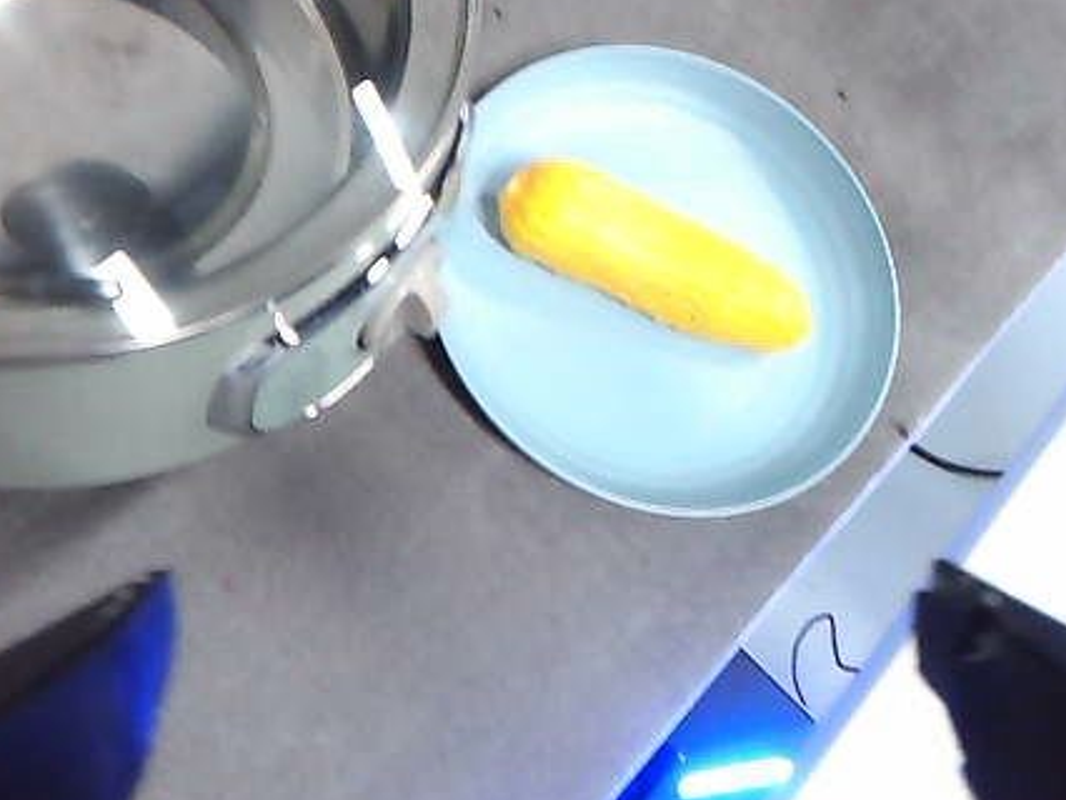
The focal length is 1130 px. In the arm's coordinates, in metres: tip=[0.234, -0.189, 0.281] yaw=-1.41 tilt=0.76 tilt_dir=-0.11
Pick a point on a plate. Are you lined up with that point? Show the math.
Plate: at (581, 411)
Going straight down, the gripper lands at: (350, 739)
Gap right in the image ≈ 0.080 m
Gap up in the image ≈ 0.119 m
Image right, in the arm's axes = (cos(yaw), sin(yaw)) = (cos(-1.41), sin(-1.41)) = (0.160, -0.987)
Image up, in the arm's axes = (-sin(yaw), cos(yaw)) = (0.987, 0.160)
Move = gap right × image right + gap up × image up = 0.080 × (0.160, -0.987) + 0.119 × (0.987, 0.160) = (0.130, -0.060) m
New position = tip + move = (0.234, -0.189) + (0.130, -0.060) = (0.364, -0.249) m
Length of the move = √(0.130² + (-0.060)²) = 0.143 m
Lined up (within 0.02 m)? 0.143 ≥ 0.02, so no
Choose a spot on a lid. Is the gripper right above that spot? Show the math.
Lid: at (108, 101)
Going straight down, the gripper lands at: (350, 739)
Gap right in the image ≈ -0.095 m
Gap up in the image ≈ 0.200 m
Image right, in the arm's axes = (cos(yaw), sin(yaw)) = (cos(-1.41), sin(-1.41)) = (0.160, -0.987)
Image up, in the arm's axes = (-sin(yaw), cos(yaw)) = (0.987, 0.160)
Move = gap right × image right + gap up × image up = -0.095 × (0.160, -0.987) + 0.200 × (0.987, 0.160) = (0.182, 0.126) m
New position = tip + move = (0.234, -0.189) + (0.182, 0.126) = (0.416, -0.063) m
Length of the move = √(0.182² + 0.126²) = 0.221 m
Lined up (within 0.02 m)? 0.221 ≥ 0.02, so no
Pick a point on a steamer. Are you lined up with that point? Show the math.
Steamer: at (8, 411)
Going straight down, the gripper lands at: (350, 739)
Gap right in the image ≈ -0.096 m
Gap up in the image ≈ 0.070 m
Image right, in the arm's axes = (cos(yaw), sin(yaw)) = (cos(-1.41), sin(-1.41)) = (0.160, -0.987)
Image up, in the arm's axes = (-sin(yaw), cos(yaw)) = (0.987, 0.160)
Move = gap right × image right + gap up × image up = -0.096 × (0.160, -0.987) + 0.070 × (0.987, 0.160) = (0.054, 0.106) m
New position = tip + move = (0.234, -0.189) + (0.054, 0.106) = (0.288, -0.083) m
Length of the move = √(0.054² + 0.106²) = 0.119 m
Lined up (within 0.02 m)? 0.119 ≥ 0.02, so no
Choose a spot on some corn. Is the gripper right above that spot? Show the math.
Corn: at (654, 256)
Going straight down, the gripper lands at: (350, 739)
Gap right in the image ≈ 0.101 m
Gap up in the image ≈ 0.172 m
Image right, in the arm's axes = (cos(yaw), sin(yaw)) = (cos(-1.41), sin(-1.41)) = (0.160, -0.987)
Image up, in the arm's axes = (-sin(yaw), cos(yaw)) = (0.987, 0.160)
Move = gap right × image right + gap up × image up = 0.101 × (0.160, -0.987) + 0.172 × (0.987, 0.160) = (0.186, -0.072) m
New position = tip + move = (0.234, -0.189) + (0.186, -0.072) = (0.420, -0.261) m
Length of the move = √(0.186² + (-0.072)²) = 0.199 m
Lined up (within 0.02 m)? 0.199 ≥ 0.02, so no
